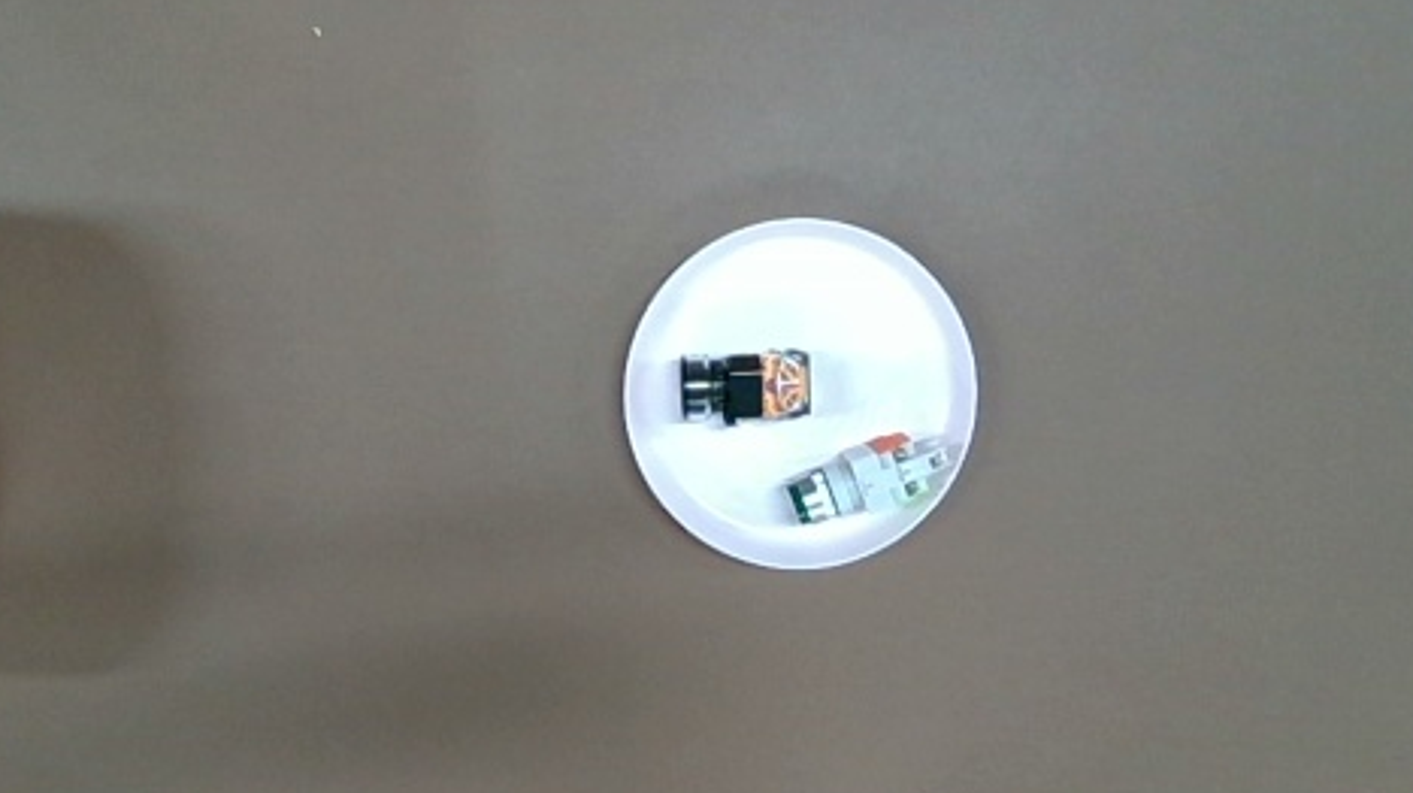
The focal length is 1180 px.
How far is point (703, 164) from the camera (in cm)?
62.2
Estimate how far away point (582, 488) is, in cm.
64.0
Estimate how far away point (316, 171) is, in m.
0.628
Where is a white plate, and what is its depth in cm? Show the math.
Pixel: (833, 292)
Opposite edges: (624, 393), (975, 393)
Size in pixels = 975 - 624 = 351 px
Actual size: about 18.5 cm
Depth = focal length * actual size / size in pixels = 1180 * 18.5 / 351 = 62.2 cm
